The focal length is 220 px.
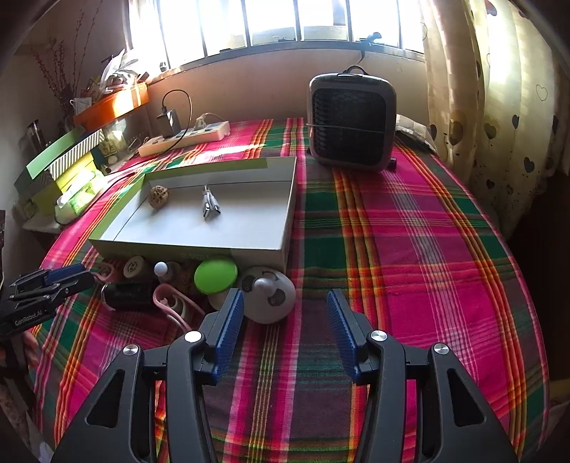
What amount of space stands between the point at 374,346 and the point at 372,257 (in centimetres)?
12.3

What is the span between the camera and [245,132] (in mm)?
458

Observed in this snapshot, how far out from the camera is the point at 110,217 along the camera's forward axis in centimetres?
22.5

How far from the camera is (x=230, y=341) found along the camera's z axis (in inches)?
3.42

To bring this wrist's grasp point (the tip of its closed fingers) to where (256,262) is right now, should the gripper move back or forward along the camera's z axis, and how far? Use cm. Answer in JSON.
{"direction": "forward", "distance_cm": 3.1}

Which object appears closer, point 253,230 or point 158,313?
point 158,313

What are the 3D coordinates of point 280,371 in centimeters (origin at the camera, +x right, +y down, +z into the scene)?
(-0.2, 8.7, 12.6)

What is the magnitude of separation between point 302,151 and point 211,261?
266 mm

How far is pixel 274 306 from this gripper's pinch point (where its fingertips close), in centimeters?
2.0

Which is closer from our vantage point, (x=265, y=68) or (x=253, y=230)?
(x=253, y=230)

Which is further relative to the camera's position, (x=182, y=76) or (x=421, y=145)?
(x=182, y=76)

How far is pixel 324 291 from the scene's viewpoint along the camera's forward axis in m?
0.165

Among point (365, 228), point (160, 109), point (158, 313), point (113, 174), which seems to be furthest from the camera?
point (160, 109)

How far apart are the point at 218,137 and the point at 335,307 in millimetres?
453

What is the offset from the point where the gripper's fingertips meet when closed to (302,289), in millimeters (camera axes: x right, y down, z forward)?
(14, 3, 39)

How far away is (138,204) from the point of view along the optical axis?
27.7 cm

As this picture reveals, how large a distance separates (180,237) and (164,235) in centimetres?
2.4

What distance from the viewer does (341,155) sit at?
0.883 feet

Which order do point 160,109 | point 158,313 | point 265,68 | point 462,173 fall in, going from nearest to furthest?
point 158,313 < point 462,173 < point 265,68 < point 160,109

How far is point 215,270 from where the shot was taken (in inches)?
5.93

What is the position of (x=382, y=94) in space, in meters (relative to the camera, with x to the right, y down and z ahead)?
(0.114, -0.167, 0.194)

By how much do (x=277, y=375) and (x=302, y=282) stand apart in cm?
7.5

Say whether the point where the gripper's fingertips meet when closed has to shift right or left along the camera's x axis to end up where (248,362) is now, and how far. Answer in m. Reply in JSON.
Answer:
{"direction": "left", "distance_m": 0.025}

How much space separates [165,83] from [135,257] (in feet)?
2.147

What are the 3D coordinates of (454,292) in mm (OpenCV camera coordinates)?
(149, 46, 144)

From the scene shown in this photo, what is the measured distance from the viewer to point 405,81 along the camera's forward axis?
41.1cm

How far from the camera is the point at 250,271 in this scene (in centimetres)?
16.0
